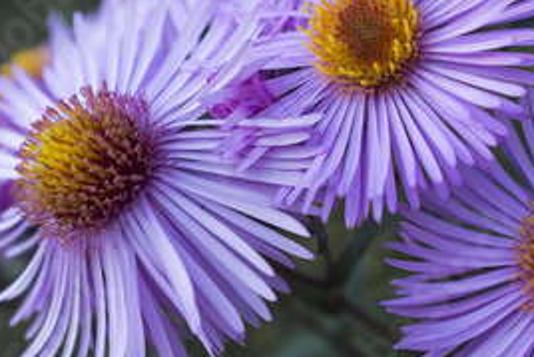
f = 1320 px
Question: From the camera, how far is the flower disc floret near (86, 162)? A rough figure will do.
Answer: about 12cm

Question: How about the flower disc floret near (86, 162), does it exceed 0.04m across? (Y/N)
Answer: N

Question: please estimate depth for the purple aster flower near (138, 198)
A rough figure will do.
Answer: about 12cm

